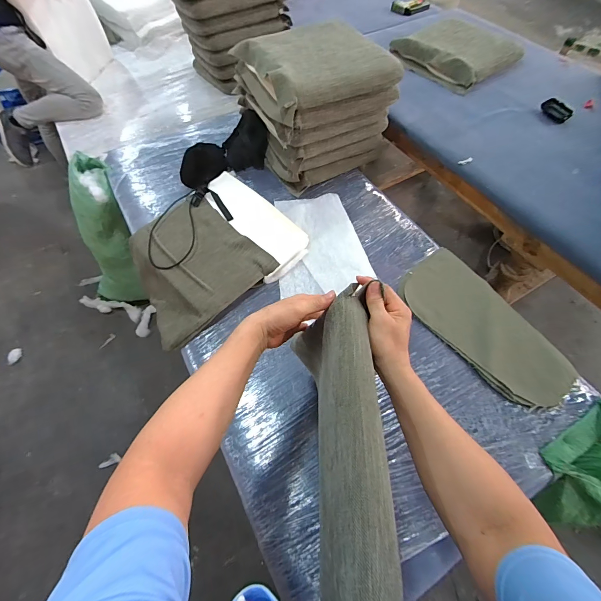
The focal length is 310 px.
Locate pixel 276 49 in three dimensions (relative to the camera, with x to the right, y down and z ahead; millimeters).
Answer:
(-78, -803, 1005)

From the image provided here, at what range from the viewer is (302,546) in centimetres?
65.9

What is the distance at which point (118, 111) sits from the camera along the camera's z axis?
155.9cm

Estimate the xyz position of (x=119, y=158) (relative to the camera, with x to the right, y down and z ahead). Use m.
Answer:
(-0.789, -0.621, 1.369)

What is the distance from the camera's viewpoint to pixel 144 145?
1414 mm

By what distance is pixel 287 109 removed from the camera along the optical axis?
0.896 m

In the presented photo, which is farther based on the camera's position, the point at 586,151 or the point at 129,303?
the point at 129,303

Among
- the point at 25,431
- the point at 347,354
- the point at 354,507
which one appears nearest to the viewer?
the point at 354,507

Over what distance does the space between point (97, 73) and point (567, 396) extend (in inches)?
100.28

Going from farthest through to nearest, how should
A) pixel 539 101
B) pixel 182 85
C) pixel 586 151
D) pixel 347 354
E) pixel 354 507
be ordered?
pixel 182 85 → pixel 539 101 → pixel 586 151 → pixel 347 354 → pixel 354 507

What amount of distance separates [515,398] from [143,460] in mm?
851

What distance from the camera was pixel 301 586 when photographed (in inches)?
24.69

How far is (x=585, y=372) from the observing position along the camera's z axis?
5.286ft

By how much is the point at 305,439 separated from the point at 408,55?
5.479 feet

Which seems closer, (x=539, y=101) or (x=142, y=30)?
(x=539, y=101)

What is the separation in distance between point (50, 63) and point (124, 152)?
1.692ft

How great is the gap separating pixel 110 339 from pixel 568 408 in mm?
1854

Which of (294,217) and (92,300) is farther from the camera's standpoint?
(92,300)

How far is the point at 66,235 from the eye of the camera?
2000 mm

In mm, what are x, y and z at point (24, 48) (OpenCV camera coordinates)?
(-1197, -1097, 1365)

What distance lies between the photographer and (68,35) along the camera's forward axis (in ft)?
5.135

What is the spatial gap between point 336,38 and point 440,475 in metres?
1.297

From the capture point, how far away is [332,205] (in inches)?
44.23
